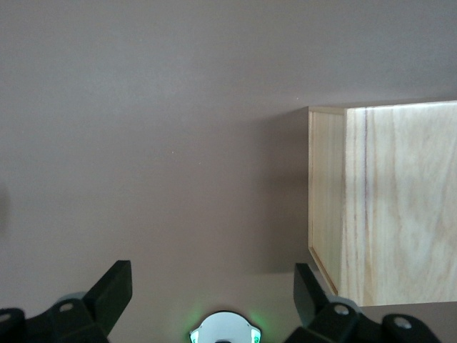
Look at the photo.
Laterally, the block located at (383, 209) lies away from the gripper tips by 25.1 centimeters to the right.
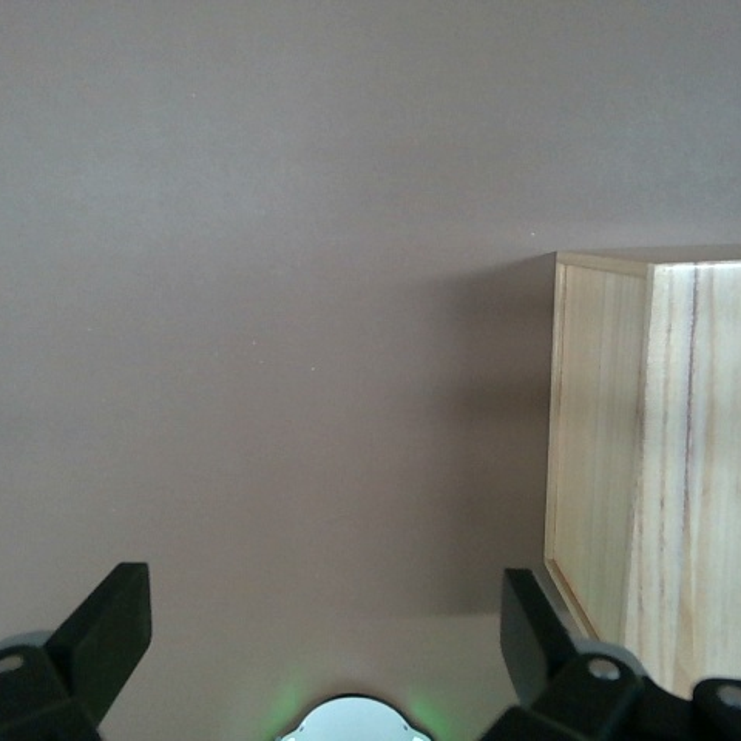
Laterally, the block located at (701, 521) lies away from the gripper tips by 25.4 centimeters to the right.
